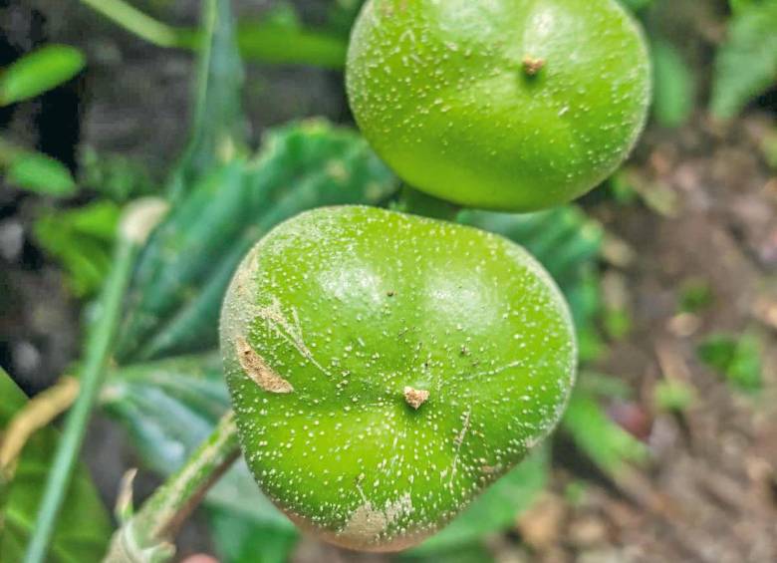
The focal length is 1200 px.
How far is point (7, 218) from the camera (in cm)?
22.0
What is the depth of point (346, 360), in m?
0.122
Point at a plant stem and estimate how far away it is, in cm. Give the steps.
Location: (174, 500)
Edge pixels: (121, 562), (236, 428)
Span in pixels = √((236 - 121)² + (562 - 428)²) = 177 px
Actual span ≈ 2.0 cm
Depth = focal length × actual span / span in pixels = 1200 × 2.0 / 177 = 13.6 cm
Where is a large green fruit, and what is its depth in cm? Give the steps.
Location: (388, 369)
Edge pixels: (239, 417), (568, 312)
Span in pixels = √((568 - 239)² + (417 - 312)²) = 345 px
Actual span ≈ 3.6 cm
Depth = focal length × actual span / span in pixels = 1200 × 3.6 / 345 = 12.5 cm
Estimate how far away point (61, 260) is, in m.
0.247
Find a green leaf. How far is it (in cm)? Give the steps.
Location: (235, 228)
Edge pixels: (118, 346), (351, 131)
Span in pixels = √((351 - 118)² + (346 - 131)²) = 317 px
Actual span ≈ 5.2 cm
Depth = focal length × actual span / span in pixels = 1200 × 5.2 / 317 = 19.7 cm
